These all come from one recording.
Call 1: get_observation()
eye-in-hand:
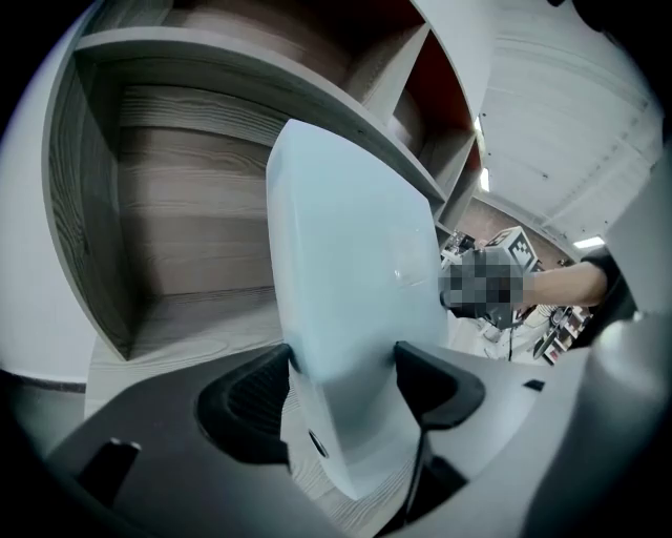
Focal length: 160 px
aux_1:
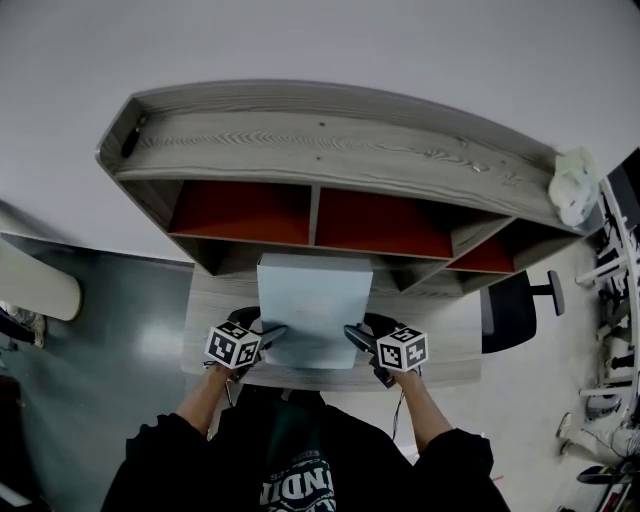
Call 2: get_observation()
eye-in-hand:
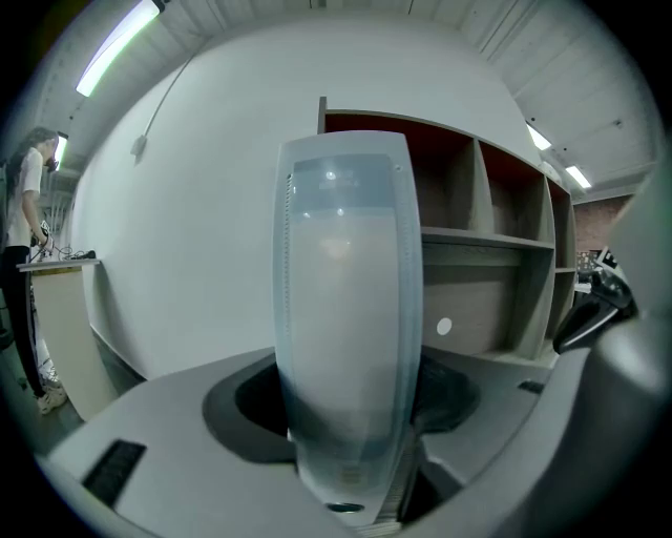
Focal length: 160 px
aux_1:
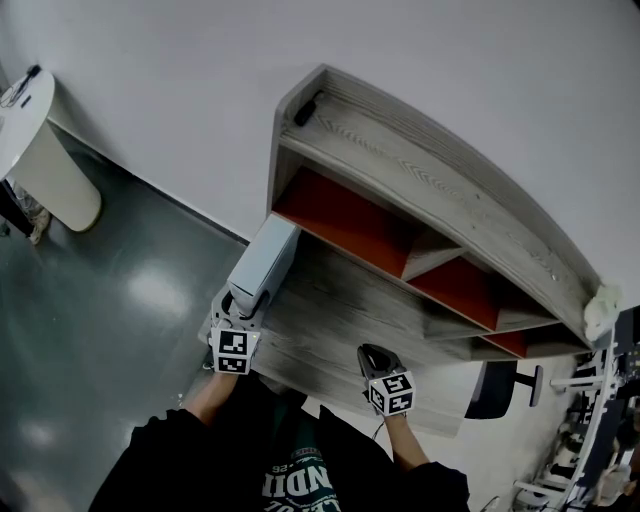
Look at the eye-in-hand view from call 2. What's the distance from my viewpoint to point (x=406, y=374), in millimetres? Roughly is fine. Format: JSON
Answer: {"result_mm": 65}
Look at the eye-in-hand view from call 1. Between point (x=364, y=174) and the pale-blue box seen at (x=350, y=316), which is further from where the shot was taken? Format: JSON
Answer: {"result": "point (x=364, y=174)"}
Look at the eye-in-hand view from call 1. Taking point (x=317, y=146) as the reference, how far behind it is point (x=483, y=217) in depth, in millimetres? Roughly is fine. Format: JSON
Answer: {"result_mm": 3464}
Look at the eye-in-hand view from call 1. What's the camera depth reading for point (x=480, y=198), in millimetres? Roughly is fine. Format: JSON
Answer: {"result_mm": 3484}
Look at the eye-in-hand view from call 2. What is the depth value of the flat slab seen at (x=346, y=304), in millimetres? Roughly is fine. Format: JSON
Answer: {"result_mm": 68}
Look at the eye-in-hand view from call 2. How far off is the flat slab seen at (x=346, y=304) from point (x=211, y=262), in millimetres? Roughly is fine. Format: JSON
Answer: {"result_mm": 480}
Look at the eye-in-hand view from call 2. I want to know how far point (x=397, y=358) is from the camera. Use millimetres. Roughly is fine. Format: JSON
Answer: {"result_mm": 66}
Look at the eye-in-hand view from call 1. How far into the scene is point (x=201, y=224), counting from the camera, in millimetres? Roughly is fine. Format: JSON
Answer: {"result_mm": 201}
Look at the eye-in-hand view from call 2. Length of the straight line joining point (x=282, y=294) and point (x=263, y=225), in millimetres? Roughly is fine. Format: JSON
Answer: {"result_mm": 361}
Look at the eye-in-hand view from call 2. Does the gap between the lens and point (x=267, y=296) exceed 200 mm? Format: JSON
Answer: {"result": true}
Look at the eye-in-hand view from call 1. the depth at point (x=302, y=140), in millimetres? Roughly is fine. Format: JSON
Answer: {"result_mm": 74}
